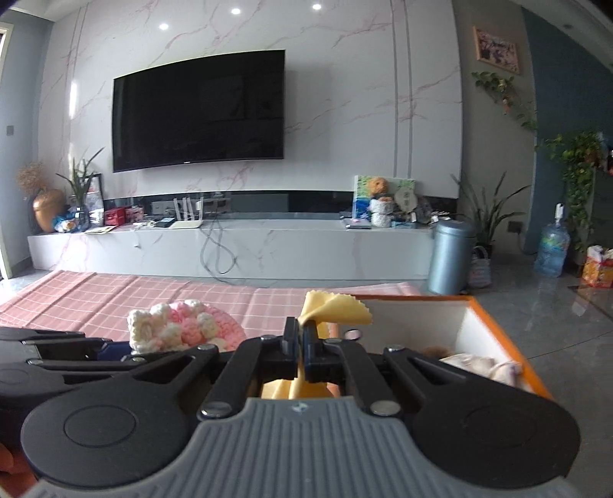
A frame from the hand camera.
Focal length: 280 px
Operator: What's the distance from my viewpoint to the surface at (518, 230)? In m, please.
Robot: 1.80
Operator: What's the distance from my viewpoint to the grey bin at (452, 253)? In m, please.
Robot: 1.38
Operator: What's the distance from my viewpoint to the marble TV bench at (230, 245)? In m, please.
Robot: 1.60
Operator: What's the distance from my viewpoint to the yellow cloth at (333, 308)? In m, please.
Robot: 0.13
Operator: What's the distance from my viewpoint to the orange box at (513, 353)? In m, please.
Robot: 0.25
